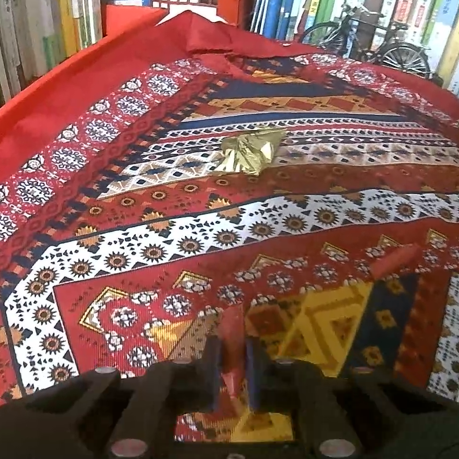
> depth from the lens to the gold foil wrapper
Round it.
26cm
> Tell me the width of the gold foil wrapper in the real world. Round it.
4cm
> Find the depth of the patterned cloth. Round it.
23cm
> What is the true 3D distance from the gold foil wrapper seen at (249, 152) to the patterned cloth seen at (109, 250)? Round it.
12cm
